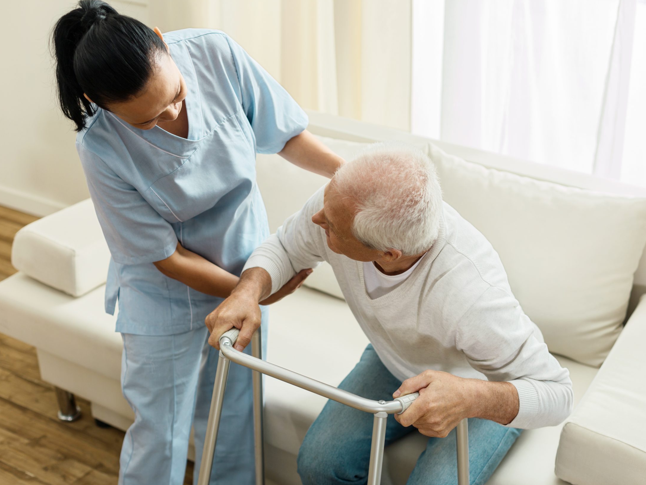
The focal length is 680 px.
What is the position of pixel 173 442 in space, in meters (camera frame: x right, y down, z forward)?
(-0.33, 0.44, 1.49)

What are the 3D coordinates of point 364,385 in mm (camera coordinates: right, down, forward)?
(90, 308, 1464)

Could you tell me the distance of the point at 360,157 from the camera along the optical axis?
112 centimetres

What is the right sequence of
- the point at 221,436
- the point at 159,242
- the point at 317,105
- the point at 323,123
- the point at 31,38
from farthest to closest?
1. the point at 31,38
2. the point at 317,105
3. the point at 323,123
4. the point at 221,436
5. the point at 159,242

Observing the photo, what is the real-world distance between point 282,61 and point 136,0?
2.24 ft

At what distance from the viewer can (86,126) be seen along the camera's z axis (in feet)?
3.89

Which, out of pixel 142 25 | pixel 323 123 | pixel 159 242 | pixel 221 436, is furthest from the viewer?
pixel 323 123

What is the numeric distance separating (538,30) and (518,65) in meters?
0.12

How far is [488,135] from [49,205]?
7.04 feet

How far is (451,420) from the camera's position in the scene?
3.46 feet

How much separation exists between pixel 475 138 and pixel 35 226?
55.2 inches

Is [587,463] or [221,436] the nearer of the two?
[587,463]

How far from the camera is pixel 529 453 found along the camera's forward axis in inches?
55.3

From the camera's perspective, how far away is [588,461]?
4.07 ft

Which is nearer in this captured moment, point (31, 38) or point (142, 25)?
point (142, 25)

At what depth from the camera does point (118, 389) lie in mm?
1874

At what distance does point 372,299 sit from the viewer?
50.6 inches

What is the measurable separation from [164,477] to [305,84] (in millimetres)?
1524

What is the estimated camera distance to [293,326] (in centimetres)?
186

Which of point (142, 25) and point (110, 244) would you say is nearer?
point (142, 25)

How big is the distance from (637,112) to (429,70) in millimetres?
684

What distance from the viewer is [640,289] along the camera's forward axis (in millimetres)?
1761

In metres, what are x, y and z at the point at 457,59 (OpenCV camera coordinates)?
(0.44, -0.59, 2.21)
